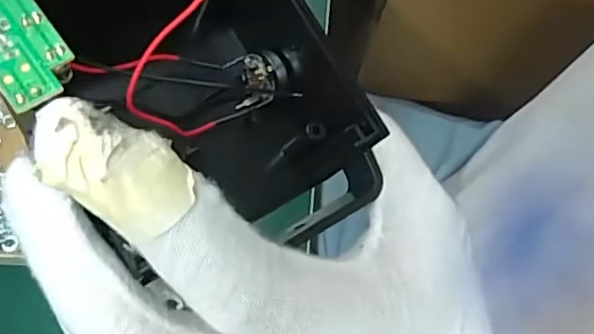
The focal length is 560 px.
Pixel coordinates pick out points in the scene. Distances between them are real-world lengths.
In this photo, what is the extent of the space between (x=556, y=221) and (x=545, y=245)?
0.044 ft

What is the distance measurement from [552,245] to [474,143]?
0.812 ft

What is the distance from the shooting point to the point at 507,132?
382 mm

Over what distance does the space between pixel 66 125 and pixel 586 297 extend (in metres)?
0.247

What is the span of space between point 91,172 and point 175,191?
16mm

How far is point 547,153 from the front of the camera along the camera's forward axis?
331 millimetres

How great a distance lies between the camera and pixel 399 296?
151mm

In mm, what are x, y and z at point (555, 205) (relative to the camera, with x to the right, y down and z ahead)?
(130, 22, 308)

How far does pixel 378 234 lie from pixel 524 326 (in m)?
0.170

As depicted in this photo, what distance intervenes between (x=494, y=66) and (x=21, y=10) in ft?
1.632

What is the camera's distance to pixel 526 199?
332 millimetres

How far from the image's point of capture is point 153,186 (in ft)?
0.338

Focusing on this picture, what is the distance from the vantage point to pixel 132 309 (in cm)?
12.2

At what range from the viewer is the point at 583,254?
278mm

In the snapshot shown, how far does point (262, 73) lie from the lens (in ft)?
0.616

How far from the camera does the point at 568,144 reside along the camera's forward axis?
1.045 ft

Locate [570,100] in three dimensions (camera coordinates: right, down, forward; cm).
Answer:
(14.7, -3.4, 33.4)

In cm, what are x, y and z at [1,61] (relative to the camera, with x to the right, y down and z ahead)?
(-6.4, -2.2, 11.8)
